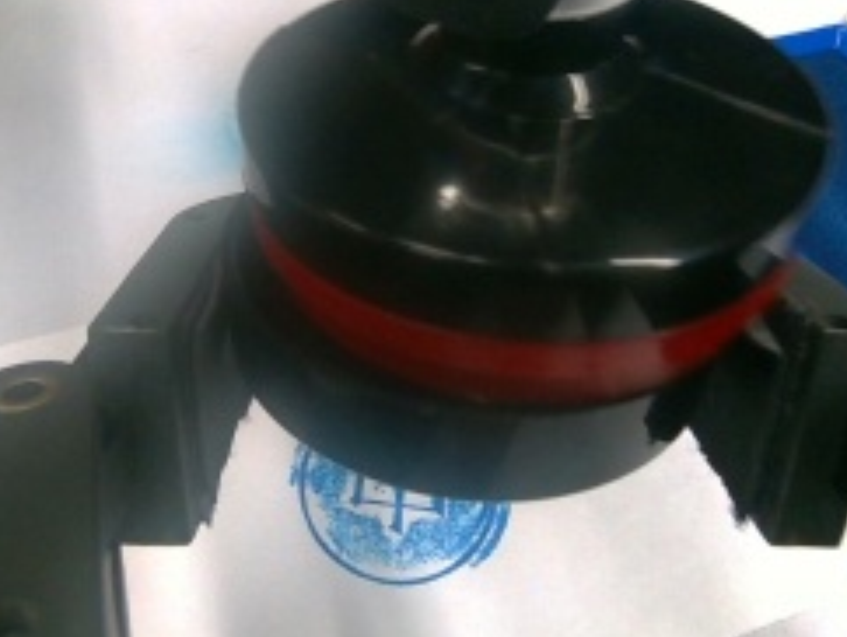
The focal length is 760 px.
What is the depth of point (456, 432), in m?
0.07
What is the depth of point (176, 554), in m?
0.14
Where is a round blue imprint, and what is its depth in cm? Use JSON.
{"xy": [393, 533], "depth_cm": 14.7}
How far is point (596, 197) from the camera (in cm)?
6.6
